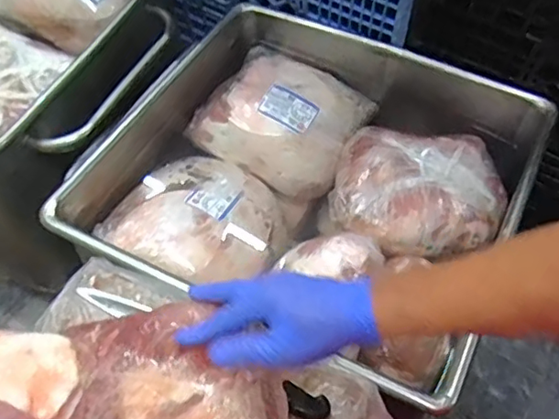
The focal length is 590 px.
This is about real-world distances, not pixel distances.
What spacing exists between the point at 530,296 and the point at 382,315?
110 millimetres

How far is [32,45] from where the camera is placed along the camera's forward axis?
1.093m

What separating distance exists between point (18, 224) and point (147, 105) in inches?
12.61

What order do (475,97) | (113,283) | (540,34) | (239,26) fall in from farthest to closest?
(239,26), (475,97), (540,34), (113,283)

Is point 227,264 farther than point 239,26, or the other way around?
point 239,26

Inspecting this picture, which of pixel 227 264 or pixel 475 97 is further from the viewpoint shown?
pixel 475 97

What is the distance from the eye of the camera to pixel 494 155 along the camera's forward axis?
46.15 inches

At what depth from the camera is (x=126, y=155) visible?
1.073 metres

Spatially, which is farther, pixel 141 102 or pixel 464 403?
pixel 464 403

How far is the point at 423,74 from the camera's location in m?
1.124

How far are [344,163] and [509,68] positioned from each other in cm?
34.4

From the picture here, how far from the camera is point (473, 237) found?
3.442 feet

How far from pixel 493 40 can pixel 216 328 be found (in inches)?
30.37

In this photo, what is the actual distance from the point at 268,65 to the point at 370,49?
208 mm

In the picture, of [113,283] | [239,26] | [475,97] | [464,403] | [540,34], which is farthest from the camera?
[464,403]

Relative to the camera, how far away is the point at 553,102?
3.464ft

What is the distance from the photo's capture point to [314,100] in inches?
46.11

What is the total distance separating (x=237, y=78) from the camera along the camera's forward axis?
1.185 metres

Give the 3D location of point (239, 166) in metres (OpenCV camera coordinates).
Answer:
(-0.076, -0.083, 1.131)

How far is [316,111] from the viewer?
1159mm

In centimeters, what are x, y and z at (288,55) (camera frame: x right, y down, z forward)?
(1.9, -32.9, 125.7)

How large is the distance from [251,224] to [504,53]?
54.0cm

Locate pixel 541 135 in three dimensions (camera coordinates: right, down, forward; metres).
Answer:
(0.485, -0.137, 1.074)
